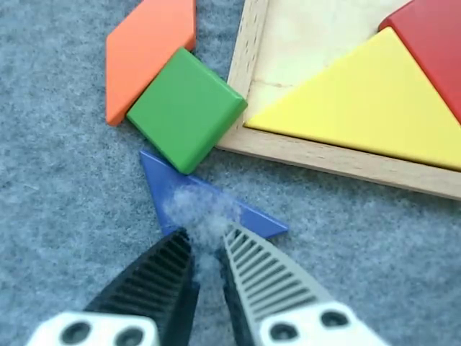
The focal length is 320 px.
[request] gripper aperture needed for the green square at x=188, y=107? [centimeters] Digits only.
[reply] 3.5
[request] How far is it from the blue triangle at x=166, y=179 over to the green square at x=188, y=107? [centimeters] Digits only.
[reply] 2.8
